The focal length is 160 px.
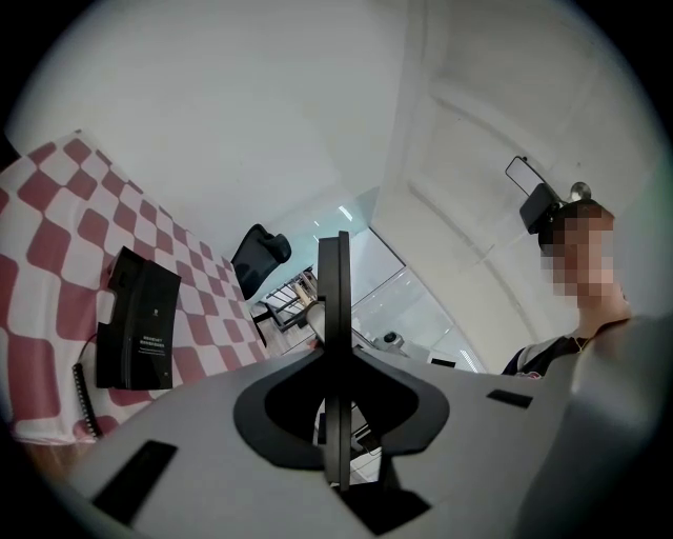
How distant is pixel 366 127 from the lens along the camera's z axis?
106.0 centimetres

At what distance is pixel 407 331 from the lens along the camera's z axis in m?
2.014

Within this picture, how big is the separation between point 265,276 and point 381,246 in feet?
5.688

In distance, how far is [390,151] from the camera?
1595 mm

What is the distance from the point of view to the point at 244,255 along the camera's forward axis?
40.14 inches

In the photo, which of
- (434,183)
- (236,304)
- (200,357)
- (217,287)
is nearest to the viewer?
(200,357)

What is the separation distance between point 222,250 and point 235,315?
1074 mm

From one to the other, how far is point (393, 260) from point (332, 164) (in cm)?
158.1

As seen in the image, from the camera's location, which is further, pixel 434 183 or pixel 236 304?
pixel 434 183

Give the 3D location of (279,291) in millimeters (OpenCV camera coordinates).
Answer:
(-1190, 390, 3223)

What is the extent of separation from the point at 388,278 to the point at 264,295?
188.0 cm

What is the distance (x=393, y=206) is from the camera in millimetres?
2466

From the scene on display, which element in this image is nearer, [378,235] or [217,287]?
[217,287]

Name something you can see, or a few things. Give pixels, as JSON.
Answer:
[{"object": "black telephone", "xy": [139, 320]}]

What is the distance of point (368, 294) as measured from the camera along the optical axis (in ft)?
7.338

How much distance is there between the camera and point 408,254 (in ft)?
7.386

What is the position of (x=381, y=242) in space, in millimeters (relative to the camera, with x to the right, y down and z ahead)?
(700, -463, 2392)

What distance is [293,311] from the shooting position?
132.65 inches
